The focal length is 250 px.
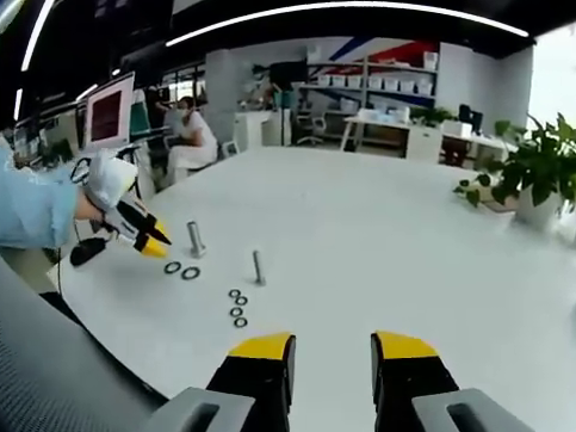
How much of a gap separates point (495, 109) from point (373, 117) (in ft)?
10.761

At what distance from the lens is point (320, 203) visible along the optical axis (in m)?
0.650

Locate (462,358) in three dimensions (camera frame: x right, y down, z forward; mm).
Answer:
(211, 181, 221)

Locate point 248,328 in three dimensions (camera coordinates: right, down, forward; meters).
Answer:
(-0.056, 0.148, 0.308)

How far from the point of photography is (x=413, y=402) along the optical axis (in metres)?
0.049

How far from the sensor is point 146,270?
422 mm

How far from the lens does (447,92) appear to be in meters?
3.974

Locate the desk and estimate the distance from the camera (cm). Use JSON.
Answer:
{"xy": [402, 248], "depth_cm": 44.7}

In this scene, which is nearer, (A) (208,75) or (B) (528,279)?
(B) (528,279)

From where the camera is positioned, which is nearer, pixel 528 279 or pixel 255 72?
pixel 528 279

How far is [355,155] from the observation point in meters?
1.110

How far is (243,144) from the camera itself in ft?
11.699

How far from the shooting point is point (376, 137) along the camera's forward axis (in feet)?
15.147

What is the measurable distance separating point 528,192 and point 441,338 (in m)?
0.547

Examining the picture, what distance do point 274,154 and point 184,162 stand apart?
150.0cm

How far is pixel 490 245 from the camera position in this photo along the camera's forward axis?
1.390 feet

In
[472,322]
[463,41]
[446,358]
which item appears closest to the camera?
[446,358]

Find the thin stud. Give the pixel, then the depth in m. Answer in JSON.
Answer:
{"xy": [259, 267], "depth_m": 0.373}

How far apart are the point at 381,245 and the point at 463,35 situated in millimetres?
6088

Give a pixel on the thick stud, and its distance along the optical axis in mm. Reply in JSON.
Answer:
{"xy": [196, 236], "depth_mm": 446}

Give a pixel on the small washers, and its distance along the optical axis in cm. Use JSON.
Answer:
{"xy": [237, 310], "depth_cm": 33.7}
